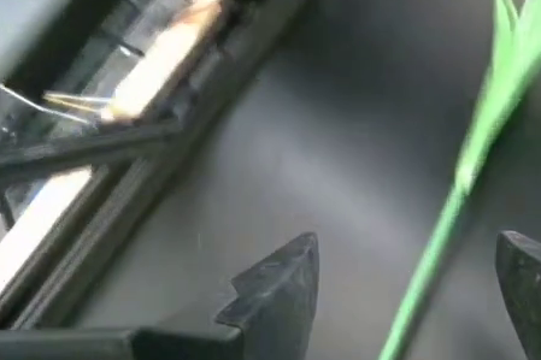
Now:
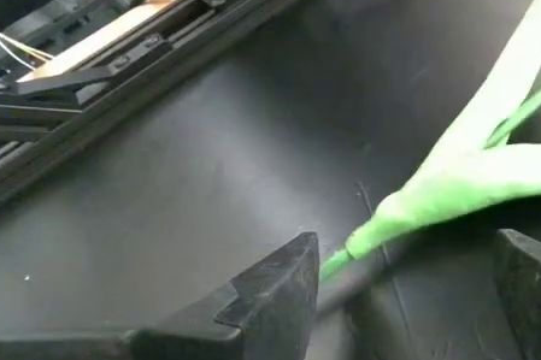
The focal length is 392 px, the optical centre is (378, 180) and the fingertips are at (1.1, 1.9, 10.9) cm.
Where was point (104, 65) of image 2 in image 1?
[185, 84]
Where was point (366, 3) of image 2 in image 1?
out of view
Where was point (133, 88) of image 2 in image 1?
[212, 97]
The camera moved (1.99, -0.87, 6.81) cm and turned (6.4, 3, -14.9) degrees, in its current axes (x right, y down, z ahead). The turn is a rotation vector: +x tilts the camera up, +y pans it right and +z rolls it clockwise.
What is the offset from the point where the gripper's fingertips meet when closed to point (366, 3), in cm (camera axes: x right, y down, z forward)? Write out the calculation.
Match in image 1: out of view, so can't triangulate
Estimated depth: about 22.8 cm
Right of the camera = (x - centre x) * depth / focal length = (366 - 378) * 22.8 / 392 = -0.7 cm
Down from the camera = (y - centre y) * depth / focal length = (3 - 180) * 22.8 / 392 = -10.3 cm
Offset = (right, down, depth) - fingertips = (-0.7, -10.3, 22.8) - (1.1, 1.9, 10.9) = (-1.8, -12.2, 11.9) cm
Between the fingers? no
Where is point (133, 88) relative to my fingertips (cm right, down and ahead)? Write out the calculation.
Match in image 1: (212, 97)
Lens distortion: small
With the camera's turn undone = (212, 97) rotated by (-6.4, -3, 14.9) degrees = (213, 98)
Disparity in x = 213 - 133 = 80 px
Pixels from centre = 213 - 378 = -165 px
Depth = (focal length * move right - pixels from centre * move ahead) / disparity = (392 * 1.99 - (-165) * 6.81) / 80 = (780.08 - (-1123.65)) / 80 = 1903.73 / 80 = 23.8 cm
Right of the camera: about -15.1 cm
Down from the camera: about -5.7 cm
Offset = (right, down, depth) - fingertips = (-15.1, -5.7, 23.8) - (1.1, 1.9, 10.9) = (-16.2, -7.6, 12.9) cm
Between the fingers? no
